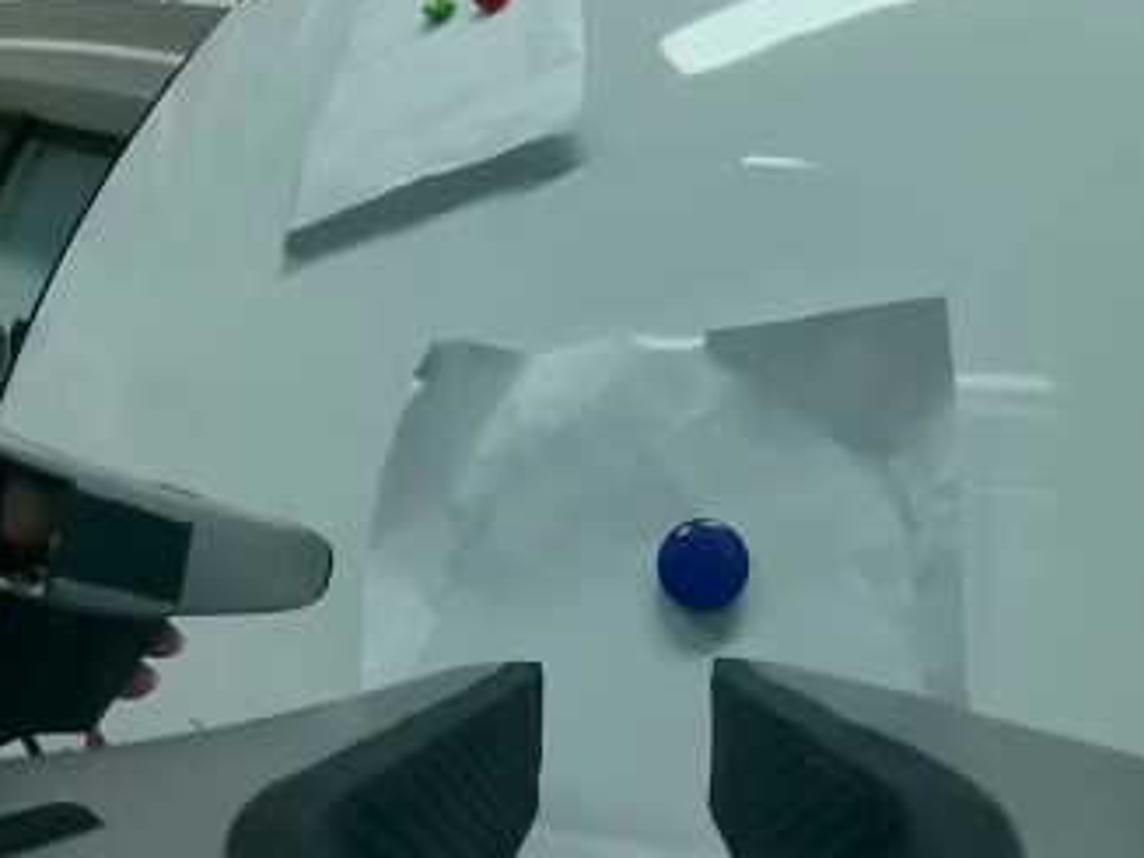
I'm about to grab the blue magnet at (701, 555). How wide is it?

2.8 centimetres

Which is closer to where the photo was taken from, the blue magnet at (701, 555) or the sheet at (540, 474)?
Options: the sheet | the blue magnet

the blue magnet

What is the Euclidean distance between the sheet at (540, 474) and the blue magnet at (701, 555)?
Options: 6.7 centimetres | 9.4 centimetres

6.7 centimetres

